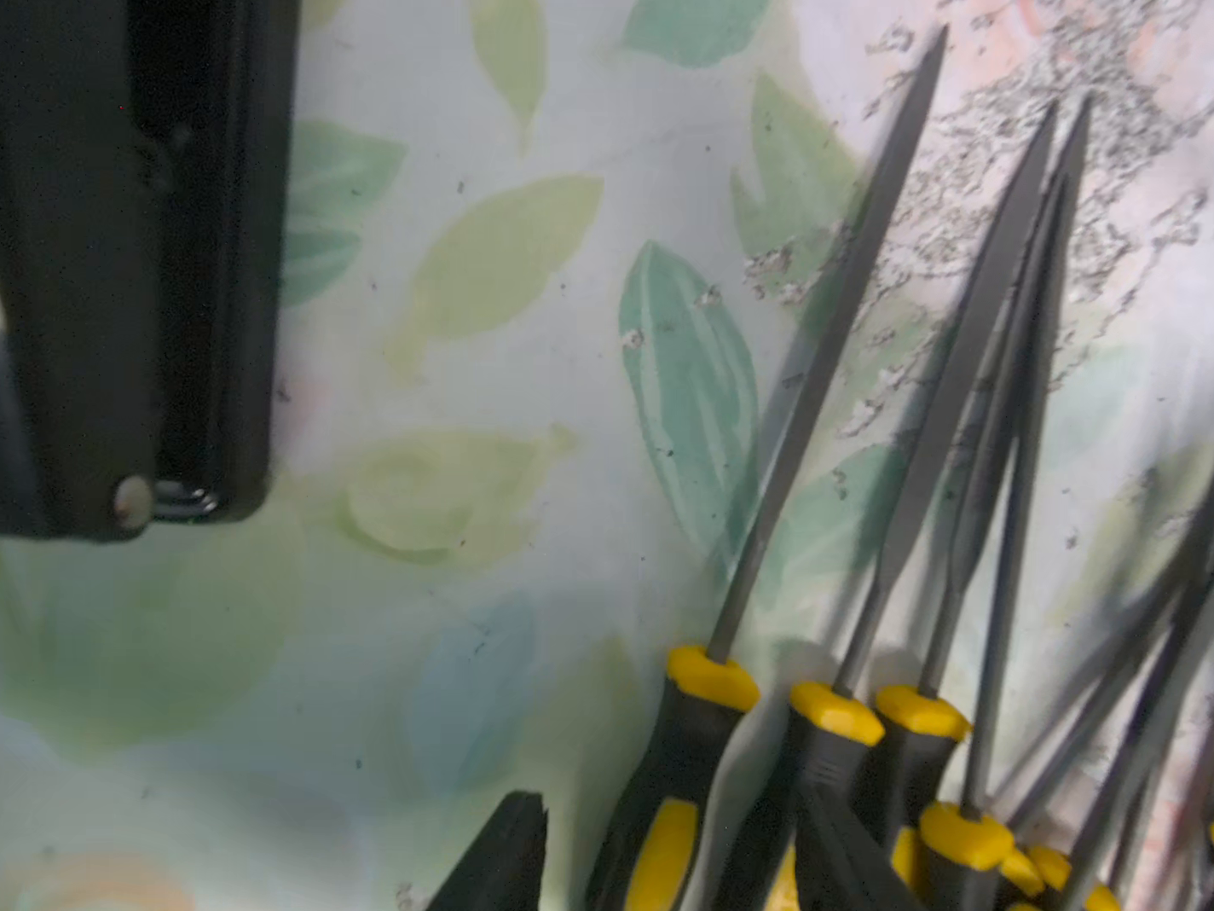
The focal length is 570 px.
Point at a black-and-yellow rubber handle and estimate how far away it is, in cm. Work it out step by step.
Location: (655, 829)
Opposite edges: (625, 790), (704, 819)
Size in pixels = sqrt((704 - 625)^2 + (819 - 790)^2) = 84 px
Physical size: about 1.5 cm
Distance = focal length * physical size / size in pixels = 570 * 1.5 / 84 = 10.2 cm
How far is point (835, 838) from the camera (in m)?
0.08
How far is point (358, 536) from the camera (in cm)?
9.2
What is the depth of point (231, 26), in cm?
7.8
